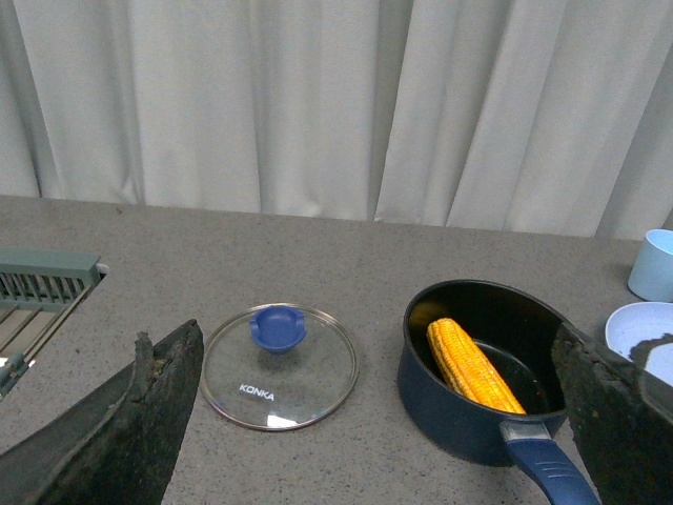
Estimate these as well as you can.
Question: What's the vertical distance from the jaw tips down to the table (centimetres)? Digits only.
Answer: 27.6

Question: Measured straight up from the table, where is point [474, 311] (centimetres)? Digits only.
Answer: 5.2

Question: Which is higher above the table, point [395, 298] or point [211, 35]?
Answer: point [211, 35]

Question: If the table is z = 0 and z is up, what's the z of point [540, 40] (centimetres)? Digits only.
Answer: 29.7

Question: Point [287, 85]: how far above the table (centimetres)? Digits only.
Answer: 21.3

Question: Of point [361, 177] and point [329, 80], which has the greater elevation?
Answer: point [329, 80]

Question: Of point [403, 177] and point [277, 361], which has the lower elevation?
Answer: point [277, 361]

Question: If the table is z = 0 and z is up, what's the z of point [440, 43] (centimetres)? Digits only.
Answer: 28.4

